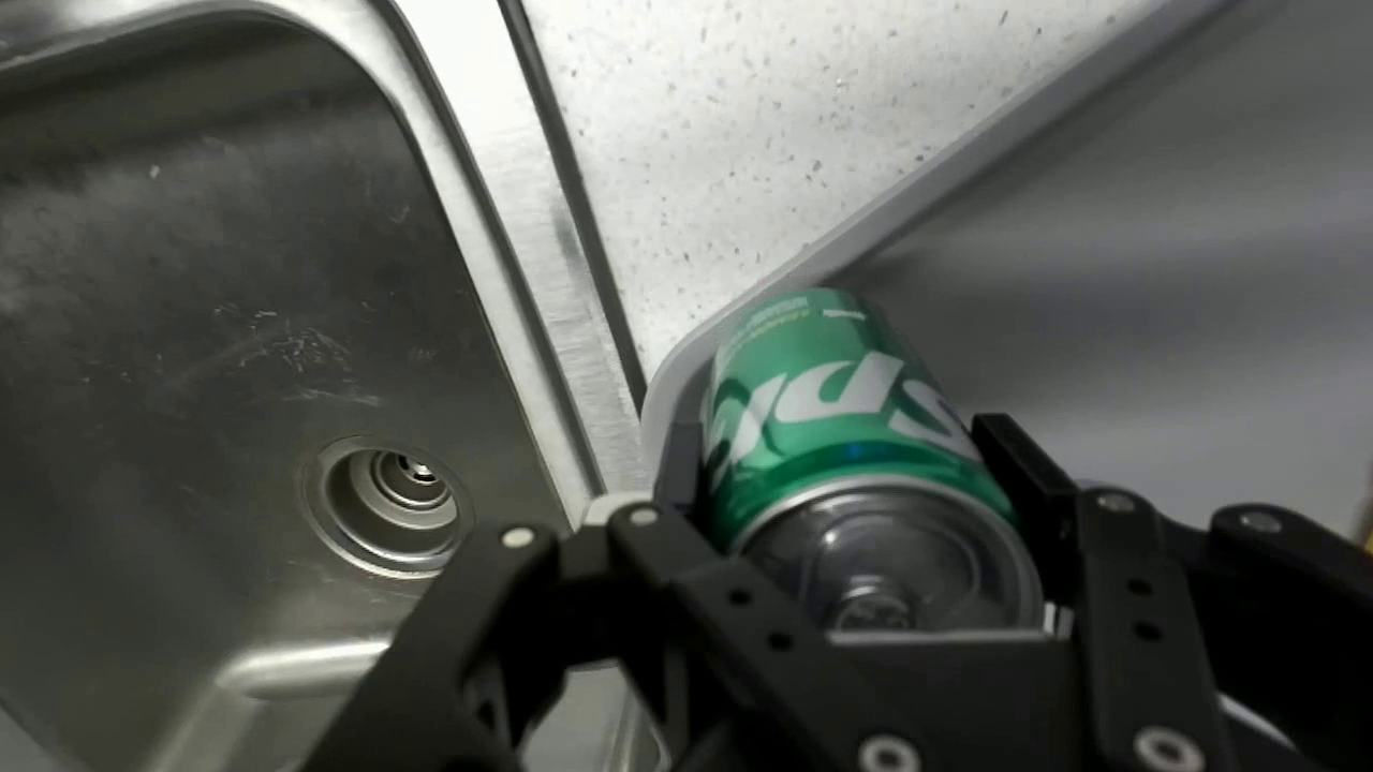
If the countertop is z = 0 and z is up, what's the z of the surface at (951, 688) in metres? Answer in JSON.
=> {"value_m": 0.187}
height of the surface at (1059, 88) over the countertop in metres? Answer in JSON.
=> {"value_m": 0.017}
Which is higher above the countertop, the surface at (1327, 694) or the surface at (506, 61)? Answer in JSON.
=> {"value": "surface at (1327, 694)"}
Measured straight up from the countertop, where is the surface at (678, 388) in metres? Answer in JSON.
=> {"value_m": 0.018}
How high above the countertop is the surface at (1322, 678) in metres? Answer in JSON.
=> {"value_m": 0.168}
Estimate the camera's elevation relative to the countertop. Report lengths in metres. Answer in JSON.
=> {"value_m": 0.246}
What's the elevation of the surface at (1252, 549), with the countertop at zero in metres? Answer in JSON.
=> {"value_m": 0.156}
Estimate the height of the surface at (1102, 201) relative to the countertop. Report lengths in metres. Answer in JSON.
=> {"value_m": 0.000}
